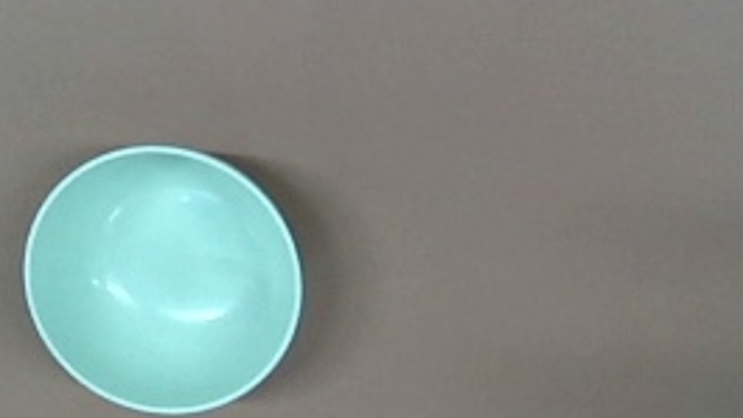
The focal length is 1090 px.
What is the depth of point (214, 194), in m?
0.556
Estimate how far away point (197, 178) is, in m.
0.551
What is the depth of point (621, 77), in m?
0.534
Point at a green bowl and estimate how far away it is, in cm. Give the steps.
Location: (161, 267)
Endpoints: (26, 280), (301, 280)
Apparent span = 301 - 26 = 275 px
Real span ~ 13.8 cm
Depth = focal length * real span / apparent span = 1090 * 13.8 / 275 = 54.7 cm
